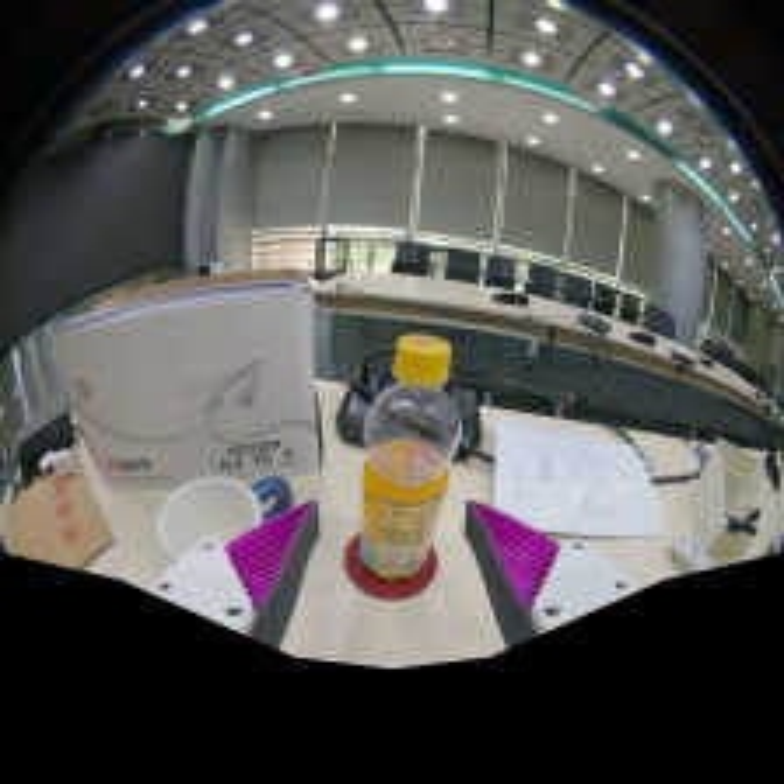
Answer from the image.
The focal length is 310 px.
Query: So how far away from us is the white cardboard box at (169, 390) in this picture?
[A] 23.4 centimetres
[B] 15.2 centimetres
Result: A
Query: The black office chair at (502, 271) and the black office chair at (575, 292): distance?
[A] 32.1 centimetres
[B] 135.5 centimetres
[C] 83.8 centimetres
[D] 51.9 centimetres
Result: B
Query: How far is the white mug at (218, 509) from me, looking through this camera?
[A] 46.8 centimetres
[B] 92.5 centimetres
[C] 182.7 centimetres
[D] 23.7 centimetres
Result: D
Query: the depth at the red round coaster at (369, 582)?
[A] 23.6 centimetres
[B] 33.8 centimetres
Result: A
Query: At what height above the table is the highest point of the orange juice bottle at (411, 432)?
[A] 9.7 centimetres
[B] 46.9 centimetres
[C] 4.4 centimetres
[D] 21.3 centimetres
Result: D
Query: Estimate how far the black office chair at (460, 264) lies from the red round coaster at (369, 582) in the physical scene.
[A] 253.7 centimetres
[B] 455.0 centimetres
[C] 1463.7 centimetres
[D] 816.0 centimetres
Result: B
